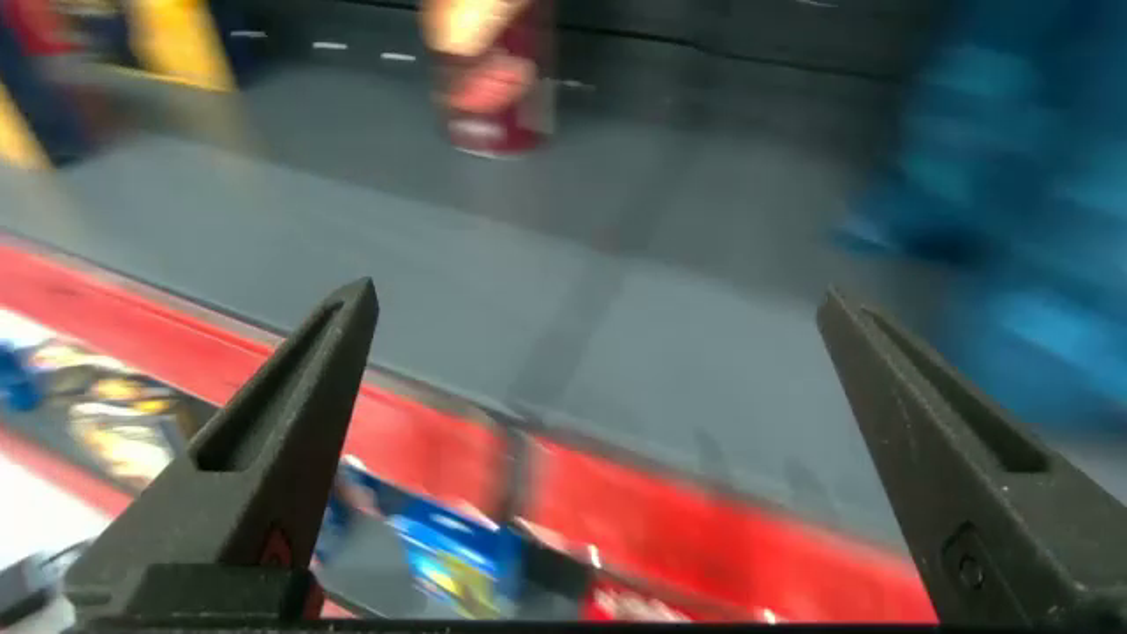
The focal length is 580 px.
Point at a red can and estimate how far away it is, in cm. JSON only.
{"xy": [486, 34], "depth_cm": 34.9}
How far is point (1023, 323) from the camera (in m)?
0.228
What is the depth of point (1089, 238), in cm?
21.1
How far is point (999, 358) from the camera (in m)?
0.236
